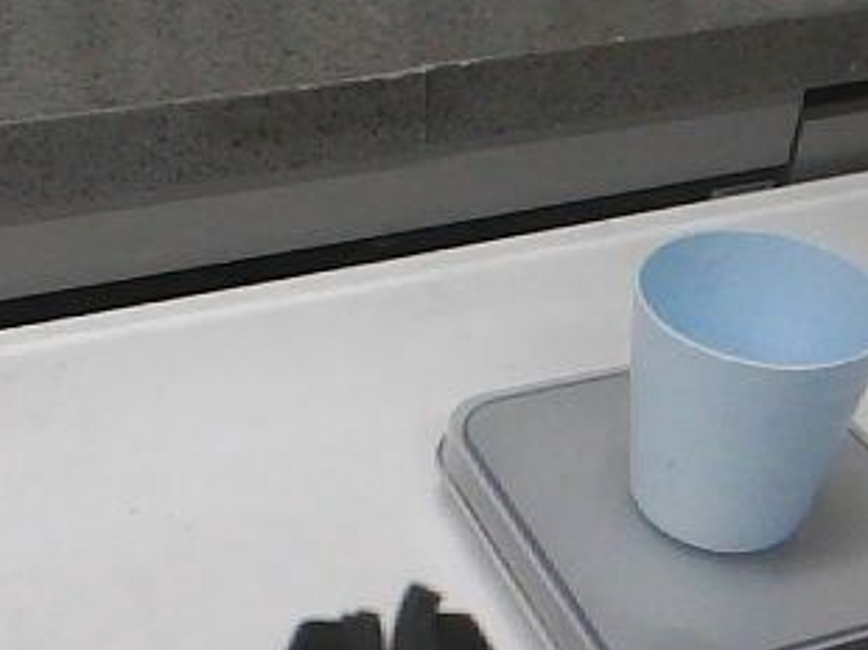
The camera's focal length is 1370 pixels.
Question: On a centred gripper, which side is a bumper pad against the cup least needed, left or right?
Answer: left

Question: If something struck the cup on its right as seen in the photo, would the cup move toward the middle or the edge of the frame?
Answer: the middle

